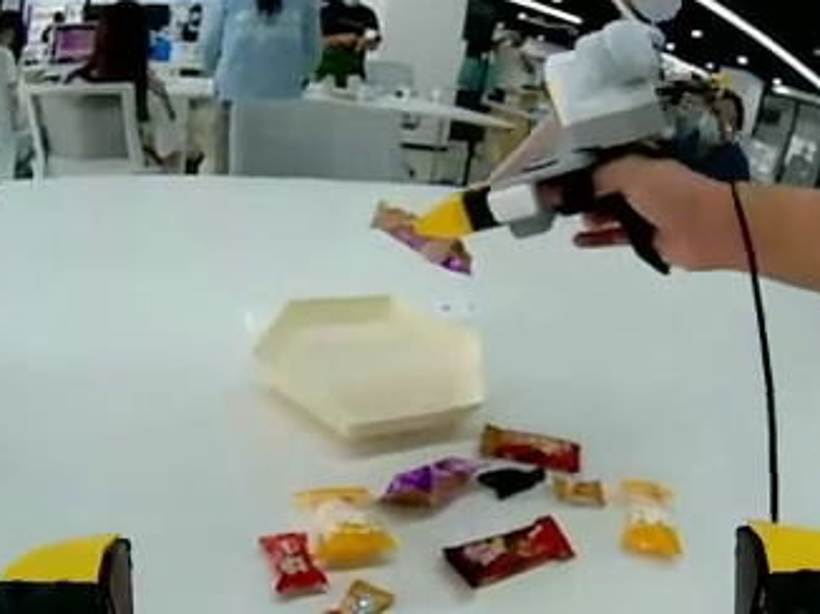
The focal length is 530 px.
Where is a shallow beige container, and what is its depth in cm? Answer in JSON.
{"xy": [373, 366], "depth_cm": 49.7}
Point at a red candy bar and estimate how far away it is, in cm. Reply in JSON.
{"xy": [491, 559], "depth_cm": 30.0}
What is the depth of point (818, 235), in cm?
25.1
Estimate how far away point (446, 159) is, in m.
4.850
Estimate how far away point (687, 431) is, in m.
0.482
